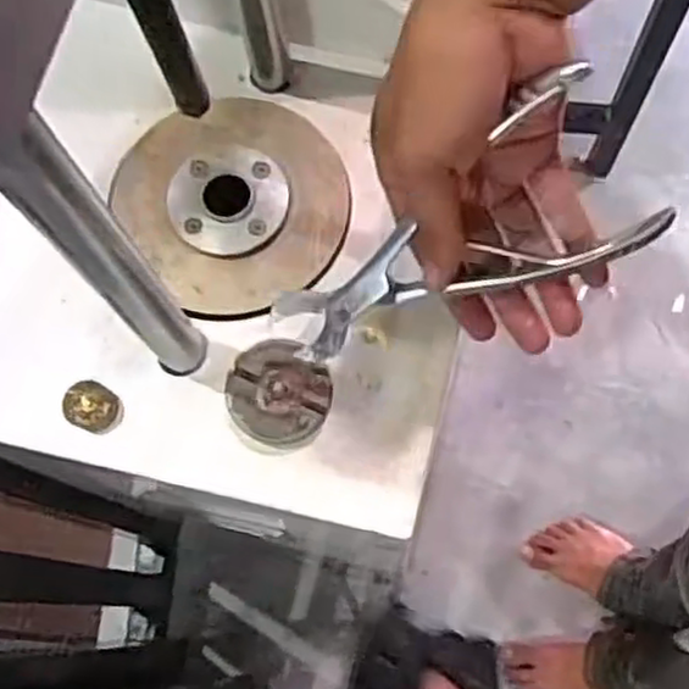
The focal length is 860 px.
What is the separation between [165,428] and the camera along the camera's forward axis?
1.517 ft

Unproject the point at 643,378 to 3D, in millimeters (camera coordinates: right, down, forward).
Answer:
(448, 51, 1270)

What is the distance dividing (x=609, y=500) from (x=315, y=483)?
0.88 meters

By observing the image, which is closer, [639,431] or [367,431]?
[367,431]

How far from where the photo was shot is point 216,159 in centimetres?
49.9

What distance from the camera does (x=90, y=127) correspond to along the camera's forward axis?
0.52 meters

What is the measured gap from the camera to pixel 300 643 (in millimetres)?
1172

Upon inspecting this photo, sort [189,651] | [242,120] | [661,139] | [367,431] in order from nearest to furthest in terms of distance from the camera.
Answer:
[367,431] < [242,120] < [189,651] < [661,139]

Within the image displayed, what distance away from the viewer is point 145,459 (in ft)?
1.50

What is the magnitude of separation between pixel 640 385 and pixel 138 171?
958 mm

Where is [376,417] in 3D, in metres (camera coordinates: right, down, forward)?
(0.017, 0.039, 0.461)

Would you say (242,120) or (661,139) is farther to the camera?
(661,139)

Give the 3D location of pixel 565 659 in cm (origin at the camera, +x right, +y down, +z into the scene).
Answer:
(30.1, 43.0, 115.0)

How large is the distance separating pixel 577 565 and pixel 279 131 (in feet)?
2.81

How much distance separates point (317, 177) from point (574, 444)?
2.846 ft

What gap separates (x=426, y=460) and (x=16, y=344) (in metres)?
0.23

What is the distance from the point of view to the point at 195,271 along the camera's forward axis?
0.48m

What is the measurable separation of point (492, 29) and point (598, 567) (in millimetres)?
981

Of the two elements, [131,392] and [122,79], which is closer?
[131,392]

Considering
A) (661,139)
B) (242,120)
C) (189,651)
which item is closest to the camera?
(242,120)

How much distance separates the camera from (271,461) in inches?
17.87

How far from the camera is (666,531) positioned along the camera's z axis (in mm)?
1182

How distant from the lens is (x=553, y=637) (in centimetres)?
116.7
